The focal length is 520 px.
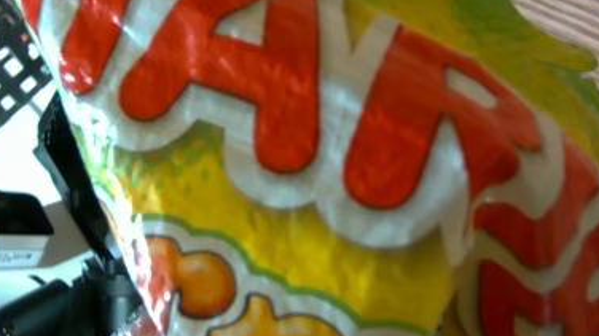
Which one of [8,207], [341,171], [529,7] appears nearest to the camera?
[341,171]

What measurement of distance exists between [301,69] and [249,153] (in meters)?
0.011

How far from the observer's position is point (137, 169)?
0.200 ft

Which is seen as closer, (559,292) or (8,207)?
(559,292)

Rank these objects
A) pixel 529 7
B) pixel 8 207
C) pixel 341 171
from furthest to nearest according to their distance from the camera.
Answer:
pixel 8 207, pixel 529 7, pixel 341 171

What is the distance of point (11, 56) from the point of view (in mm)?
370

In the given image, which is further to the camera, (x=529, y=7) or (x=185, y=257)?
(x=529, y=7)

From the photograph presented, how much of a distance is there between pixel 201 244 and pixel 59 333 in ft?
1.072

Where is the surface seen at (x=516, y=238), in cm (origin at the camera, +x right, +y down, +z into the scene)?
(2.5, 0.8, 6.2)

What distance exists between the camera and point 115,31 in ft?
0.200

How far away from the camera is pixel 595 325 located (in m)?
0.070

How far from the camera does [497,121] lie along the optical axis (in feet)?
0.191

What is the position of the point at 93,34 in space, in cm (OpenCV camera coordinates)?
(-2.5, -1.6, 6.1)

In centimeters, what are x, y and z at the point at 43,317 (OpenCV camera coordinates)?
(-16.6, 9.7, 33.2)

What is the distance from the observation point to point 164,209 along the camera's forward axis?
0.060 metres

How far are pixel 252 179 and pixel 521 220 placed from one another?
0.102 feet

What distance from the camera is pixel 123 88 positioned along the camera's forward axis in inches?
2.39

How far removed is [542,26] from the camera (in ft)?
0.685

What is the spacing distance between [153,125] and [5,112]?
389 mm

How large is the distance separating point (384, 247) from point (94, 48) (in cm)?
4.1

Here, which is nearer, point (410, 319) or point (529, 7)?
point (410, 319)

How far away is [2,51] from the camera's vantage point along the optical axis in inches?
14.31
